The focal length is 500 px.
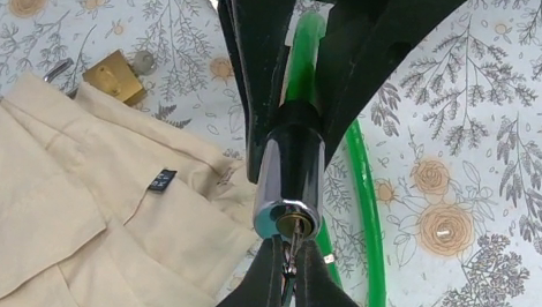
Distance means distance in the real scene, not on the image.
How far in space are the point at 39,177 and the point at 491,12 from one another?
38.1 cm

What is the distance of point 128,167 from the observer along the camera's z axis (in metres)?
0.38

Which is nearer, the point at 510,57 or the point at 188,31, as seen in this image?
the point at 510,57

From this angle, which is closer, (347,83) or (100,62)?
(347,83)

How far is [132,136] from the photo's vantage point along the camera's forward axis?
40.0cm

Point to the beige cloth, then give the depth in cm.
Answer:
(39, 239), 35.1 cm

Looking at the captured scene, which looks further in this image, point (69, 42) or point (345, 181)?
point (69, 42)

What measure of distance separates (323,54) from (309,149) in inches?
1.88

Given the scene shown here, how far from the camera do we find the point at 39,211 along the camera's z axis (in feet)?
1.19

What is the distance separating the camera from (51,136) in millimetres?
396

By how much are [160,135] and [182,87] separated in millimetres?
57

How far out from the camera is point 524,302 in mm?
340

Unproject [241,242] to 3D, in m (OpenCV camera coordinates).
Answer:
(-0.021, 0.066, 0.364)

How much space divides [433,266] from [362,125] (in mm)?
123

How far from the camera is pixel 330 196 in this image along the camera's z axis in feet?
1.27

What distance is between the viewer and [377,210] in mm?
370

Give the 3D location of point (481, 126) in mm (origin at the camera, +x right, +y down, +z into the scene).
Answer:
(165, -21, 382)

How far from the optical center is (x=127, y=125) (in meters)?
0.41
